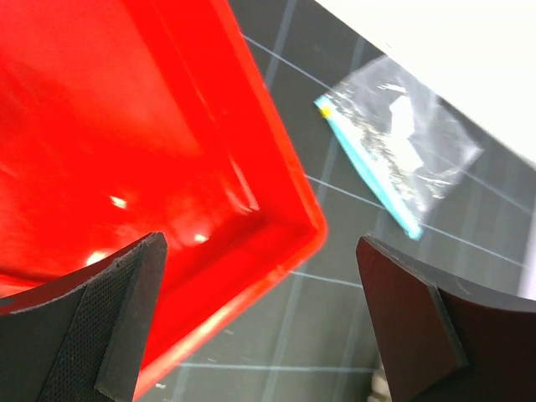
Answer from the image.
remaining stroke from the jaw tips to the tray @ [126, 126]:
14.2 centimeters
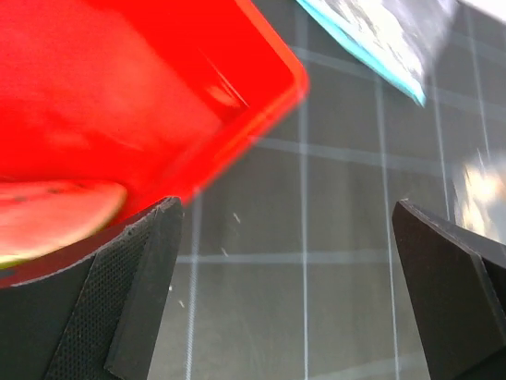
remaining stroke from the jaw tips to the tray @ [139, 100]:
15.2 centimeters
